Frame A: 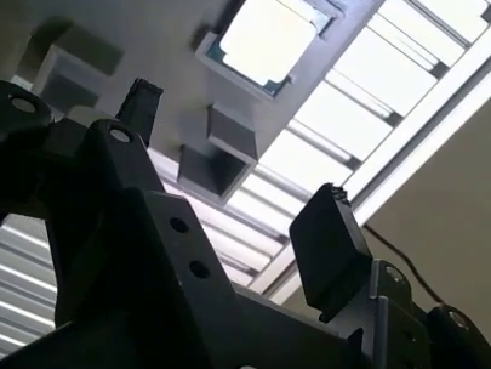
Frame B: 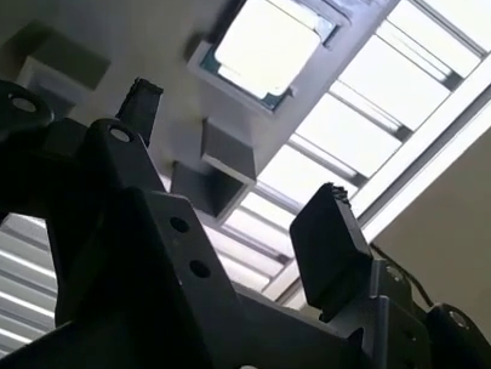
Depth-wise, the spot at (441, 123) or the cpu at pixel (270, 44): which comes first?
The cpu at pixel (270, 44)
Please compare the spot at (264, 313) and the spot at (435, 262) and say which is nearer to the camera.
The spot at (264, 313)
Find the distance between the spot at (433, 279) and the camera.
About 149.6 cm
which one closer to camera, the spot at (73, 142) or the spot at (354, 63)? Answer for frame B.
The spot at (73, 142)
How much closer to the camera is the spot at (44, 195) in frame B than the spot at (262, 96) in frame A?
18.2 cm
